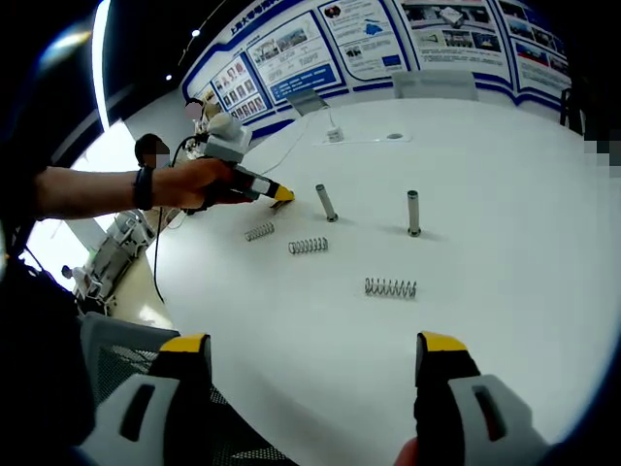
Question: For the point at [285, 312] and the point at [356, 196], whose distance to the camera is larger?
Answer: point at [356, 196]

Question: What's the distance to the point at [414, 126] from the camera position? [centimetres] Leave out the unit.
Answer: 45.3

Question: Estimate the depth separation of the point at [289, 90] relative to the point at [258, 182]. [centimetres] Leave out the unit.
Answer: 184.7

